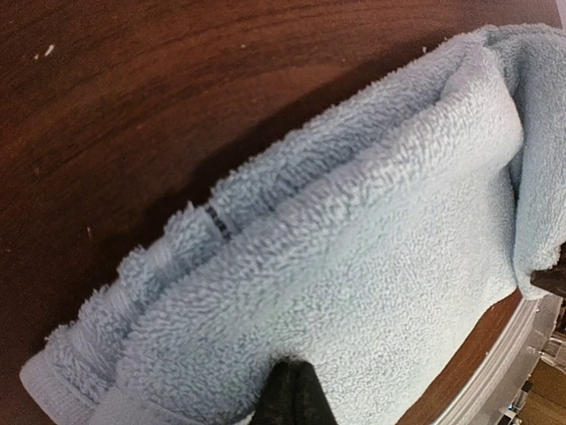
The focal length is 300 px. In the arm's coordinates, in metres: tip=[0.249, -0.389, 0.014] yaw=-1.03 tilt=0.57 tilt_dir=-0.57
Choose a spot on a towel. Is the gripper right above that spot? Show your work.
Towel: pixel (268, 283)
Where the gripper would land: (285, 366)
Offset right in the image ≈ -0.016 m
Offset up in the image ≈ 0.043 m
Image right, in the arm's axes = (cos(yaw), sin(yaw)) = (cos(-1.03), sin(-1.03)) = (0.515, -0.857)
Image up, in the arm's axes = (-sin(yaw), cos(yaw)) = (0.857, 0.515)
Move = offset right × image right + offset up × image up = -0.016 × (0.515, -0.857) + 0.043 × (0.857, 0.515) = (0.029, 0.036) m
New position = tip + move = (0.249, -0.389) + (0.029, 0.036) = (0.278, -0.353) m
Length of the move = √(0.029² + 0.036²) = 0.046 m
Lined up (within 0.02 m)? 0.046 ≥ 0.02, so no
